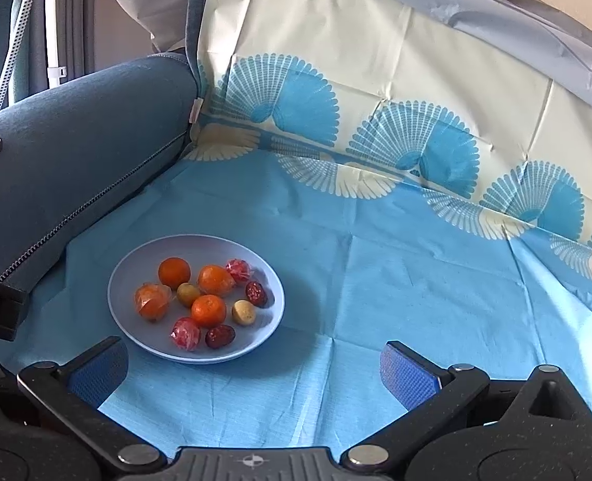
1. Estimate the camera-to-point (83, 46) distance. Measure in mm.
911 millimetres
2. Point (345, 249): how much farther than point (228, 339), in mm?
188 millimetres
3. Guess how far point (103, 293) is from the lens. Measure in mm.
403 millimetres
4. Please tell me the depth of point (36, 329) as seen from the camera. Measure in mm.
335 millimetres
